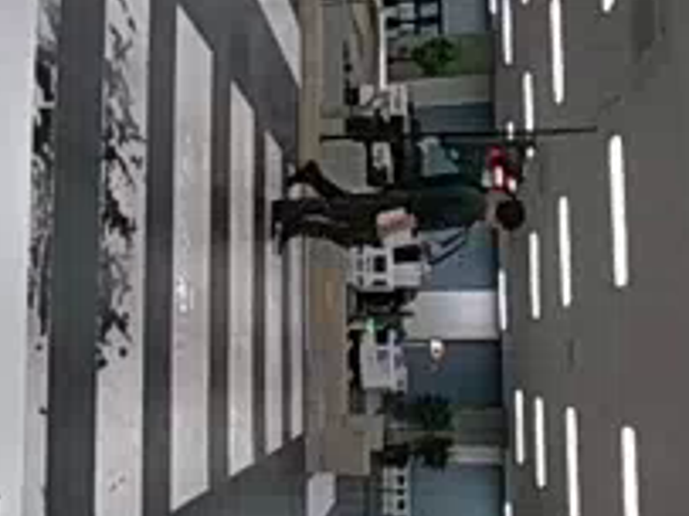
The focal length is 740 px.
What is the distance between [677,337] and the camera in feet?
16.771

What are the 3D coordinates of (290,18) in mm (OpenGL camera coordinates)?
(-472, 2002, -6256)

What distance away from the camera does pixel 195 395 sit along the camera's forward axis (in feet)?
11.088

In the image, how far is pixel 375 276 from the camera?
9.542 meters

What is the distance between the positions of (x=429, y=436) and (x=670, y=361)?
30.219 ft

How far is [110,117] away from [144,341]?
33.68 inches

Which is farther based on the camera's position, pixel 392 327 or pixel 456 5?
pixel 456 5

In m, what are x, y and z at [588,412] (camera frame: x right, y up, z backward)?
(2.450, -1.577, -7.696)

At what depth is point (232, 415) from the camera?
4059mm

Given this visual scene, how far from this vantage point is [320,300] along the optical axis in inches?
287.55

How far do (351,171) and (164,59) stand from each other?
4029 mm

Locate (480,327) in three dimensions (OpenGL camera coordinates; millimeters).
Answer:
(2512, -1331, -14218)

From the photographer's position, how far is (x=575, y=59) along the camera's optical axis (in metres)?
8.155

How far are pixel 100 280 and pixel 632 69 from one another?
5.068 m

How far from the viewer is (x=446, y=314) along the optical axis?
14321mm

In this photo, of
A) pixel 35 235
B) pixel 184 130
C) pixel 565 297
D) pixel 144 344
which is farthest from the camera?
pixel 565 297

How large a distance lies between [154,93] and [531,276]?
9253 millimetres

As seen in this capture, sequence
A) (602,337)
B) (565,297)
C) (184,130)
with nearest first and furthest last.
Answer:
(184,130)
(602,337)
(565,297)

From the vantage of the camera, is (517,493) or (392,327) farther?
(517,493)

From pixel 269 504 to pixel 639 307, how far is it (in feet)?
10.545

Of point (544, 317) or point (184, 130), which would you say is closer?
point (184, 130)

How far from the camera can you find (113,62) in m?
2.580

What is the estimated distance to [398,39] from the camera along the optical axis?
14.249 m
